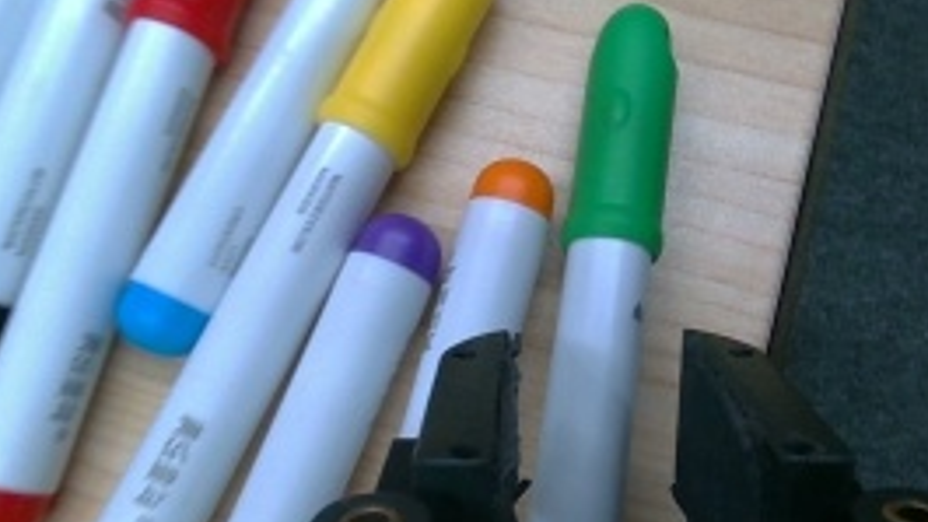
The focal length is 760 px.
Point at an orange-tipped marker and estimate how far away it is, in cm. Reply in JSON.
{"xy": [499, 250], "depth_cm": 12.8}
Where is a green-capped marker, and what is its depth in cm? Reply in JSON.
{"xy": [618, 183], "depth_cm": 12.7}
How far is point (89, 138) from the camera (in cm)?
13.1
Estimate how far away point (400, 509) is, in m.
0.067
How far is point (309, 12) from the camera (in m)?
0.136
